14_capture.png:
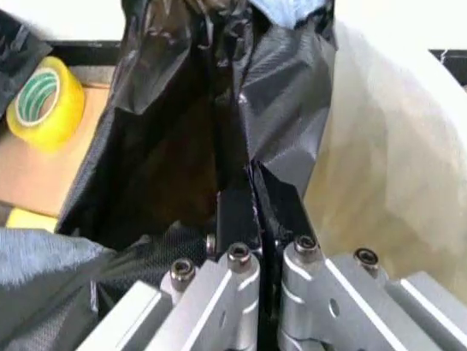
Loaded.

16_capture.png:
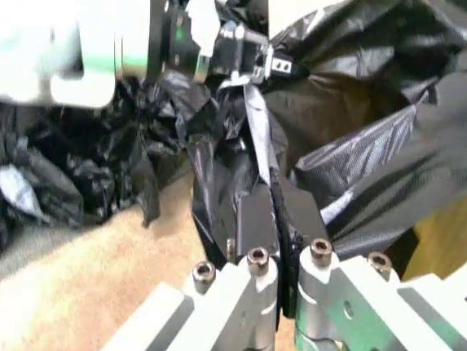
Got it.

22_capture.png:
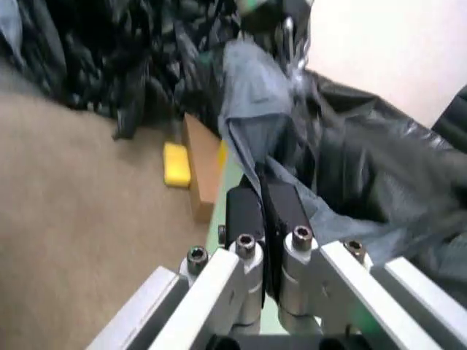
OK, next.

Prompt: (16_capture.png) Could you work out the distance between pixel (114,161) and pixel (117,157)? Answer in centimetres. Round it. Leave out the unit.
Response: 1

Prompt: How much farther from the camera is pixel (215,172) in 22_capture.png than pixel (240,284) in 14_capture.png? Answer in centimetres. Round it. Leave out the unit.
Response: 44

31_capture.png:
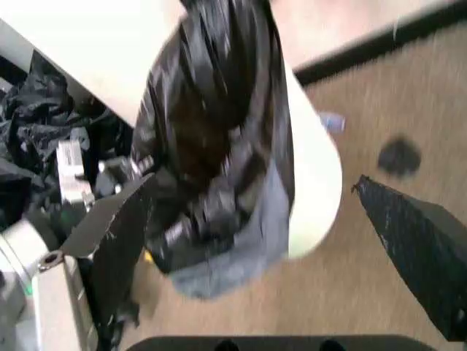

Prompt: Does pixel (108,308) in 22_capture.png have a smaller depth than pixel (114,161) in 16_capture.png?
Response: Yes

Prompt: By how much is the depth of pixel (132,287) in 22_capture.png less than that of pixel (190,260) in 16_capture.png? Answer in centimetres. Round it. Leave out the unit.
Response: 29

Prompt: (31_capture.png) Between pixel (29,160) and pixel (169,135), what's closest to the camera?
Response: pixel (169,135)

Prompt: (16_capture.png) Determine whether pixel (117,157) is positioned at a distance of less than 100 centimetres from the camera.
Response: Yes

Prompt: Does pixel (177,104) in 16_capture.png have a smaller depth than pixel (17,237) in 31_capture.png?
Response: No

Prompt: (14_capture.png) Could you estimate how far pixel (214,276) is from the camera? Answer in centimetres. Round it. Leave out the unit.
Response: 8

